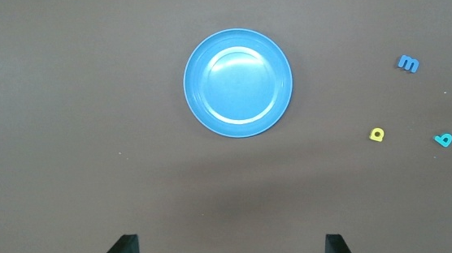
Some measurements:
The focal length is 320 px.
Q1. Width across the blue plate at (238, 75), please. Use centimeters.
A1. That'd be about 19.8 cm.

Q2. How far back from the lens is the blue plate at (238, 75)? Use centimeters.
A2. I'd estimate 59.2 cm.

